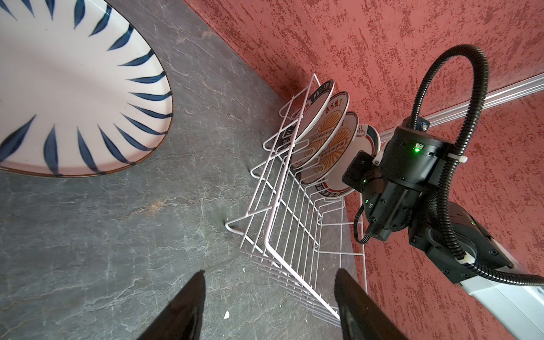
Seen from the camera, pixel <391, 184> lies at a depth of 246 mm.
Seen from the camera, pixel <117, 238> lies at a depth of 194 mm.
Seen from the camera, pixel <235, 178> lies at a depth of 347 mm.
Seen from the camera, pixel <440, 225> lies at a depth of 222 mm.
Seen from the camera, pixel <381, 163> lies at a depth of 263 mm.
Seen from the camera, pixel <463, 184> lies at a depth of 652 mm.
